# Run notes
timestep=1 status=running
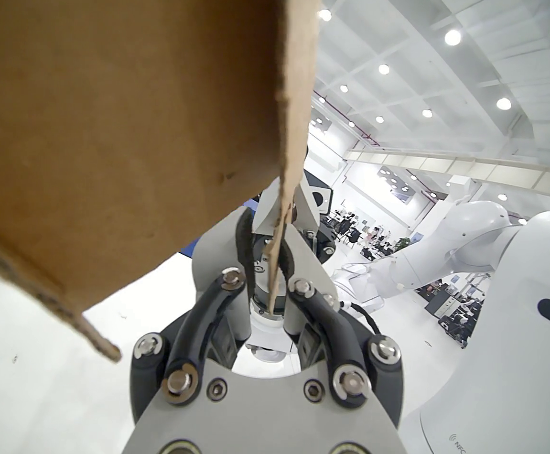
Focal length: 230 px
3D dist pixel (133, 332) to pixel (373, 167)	7952 millimetres
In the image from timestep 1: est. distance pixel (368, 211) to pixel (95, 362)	7767 millimetres
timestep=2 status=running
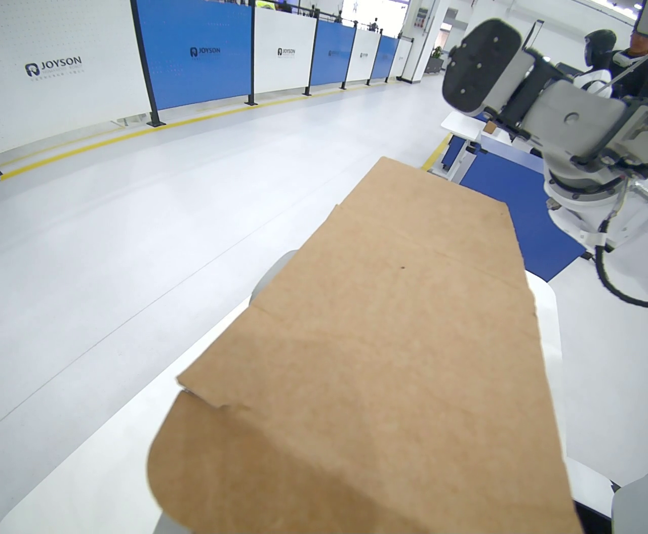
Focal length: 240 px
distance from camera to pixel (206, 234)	1491 millimetres
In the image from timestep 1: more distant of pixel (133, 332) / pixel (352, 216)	pixel (352, 216)
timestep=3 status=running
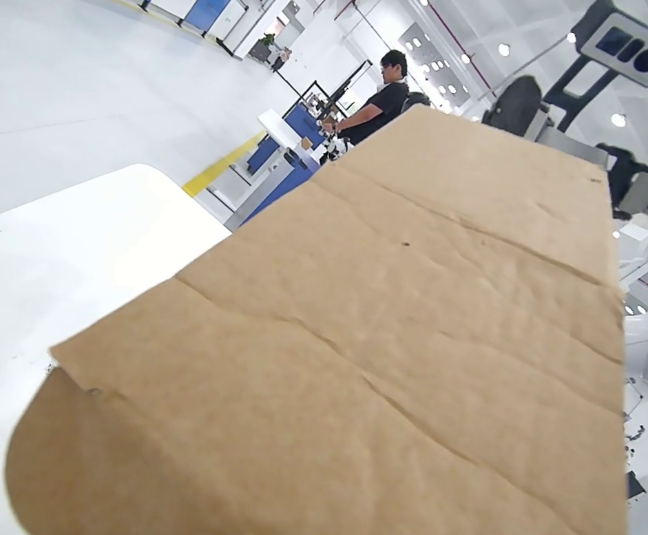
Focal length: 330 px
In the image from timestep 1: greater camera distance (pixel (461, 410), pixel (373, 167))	pixel (373, 167)
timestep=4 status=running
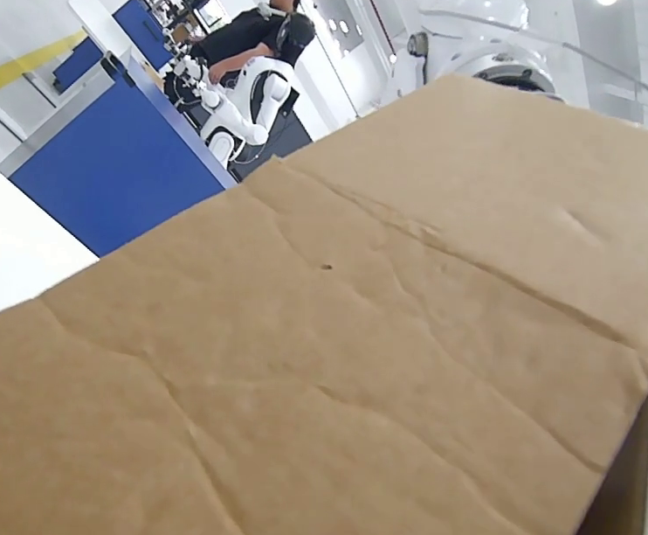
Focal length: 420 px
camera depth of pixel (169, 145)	1012 millimetres
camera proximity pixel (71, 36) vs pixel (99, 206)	pixel (99, 206)
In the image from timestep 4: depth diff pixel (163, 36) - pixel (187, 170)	1498 millimetres
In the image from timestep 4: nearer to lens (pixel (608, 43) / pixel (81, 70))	pixel (81, 70)
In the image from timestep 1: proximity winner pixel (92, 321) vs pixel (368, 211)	pixel (92, 321)
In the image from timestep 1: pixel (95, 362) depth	300 millimetres
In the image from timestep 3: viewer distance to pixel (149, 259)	440 millimetres
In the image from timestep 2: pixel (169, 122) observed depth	2474 millimetres
